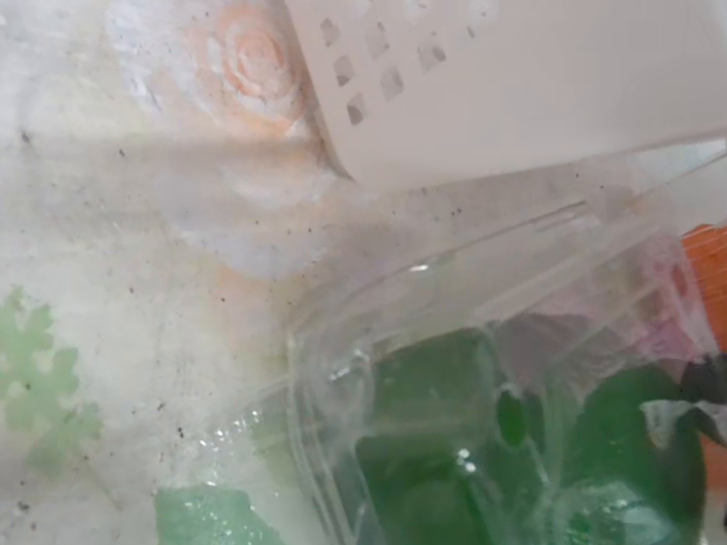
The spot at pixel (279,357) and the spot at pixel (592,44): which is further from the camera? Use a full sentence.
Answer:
For the spot at pixel (279,357) versus the spot at pixel (592,44), the deeper object is the spot at pixel (279,357).
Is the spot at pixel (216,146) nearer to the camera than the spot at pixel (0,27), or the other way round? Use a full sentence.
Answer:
Comparing how far the spot at pixel (0,27) and the spot at pixel (216,146) are from the camera, the nearer is the spot at pixel (0,27).
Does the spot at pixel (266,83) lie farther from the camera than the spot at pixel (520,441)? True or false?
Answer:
true
